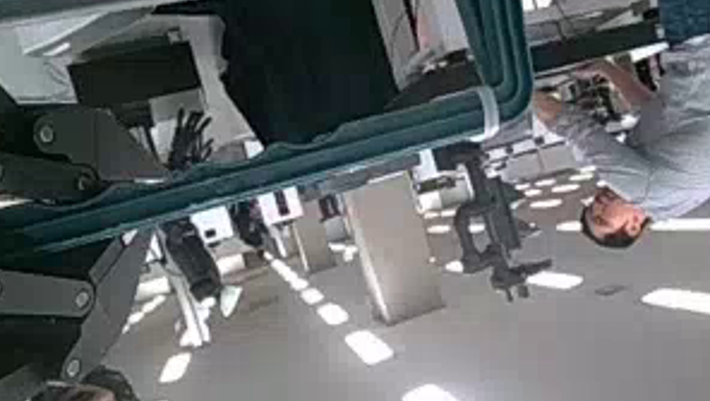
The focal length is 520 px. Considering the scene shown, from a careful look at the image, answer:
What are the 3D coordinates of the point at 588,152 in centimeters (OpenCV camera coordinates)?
(71.8, -14.8, 156.4)

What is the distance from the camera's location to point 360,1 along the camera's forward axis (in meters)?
2.35

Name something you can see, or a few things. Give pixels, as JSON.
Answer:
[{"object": "teal handle bar", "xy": [255, 169]}]

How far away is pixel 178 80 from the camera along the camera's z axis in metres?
2.54

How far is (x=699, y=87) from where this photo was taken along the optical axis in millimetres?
1351

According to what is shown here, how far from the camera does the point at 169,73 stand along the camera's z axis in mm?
2533

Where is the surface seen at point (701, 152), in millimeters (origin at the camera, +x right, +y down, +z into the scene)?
(966, -134, 1396)

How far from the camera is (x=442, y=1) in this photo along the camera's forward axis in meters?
1.90

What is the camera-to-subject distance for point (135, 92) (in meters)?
2.47

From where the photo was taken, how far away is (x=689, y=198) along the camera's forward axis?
4.896 ft

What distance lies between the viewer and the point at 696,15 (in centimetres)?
130.7
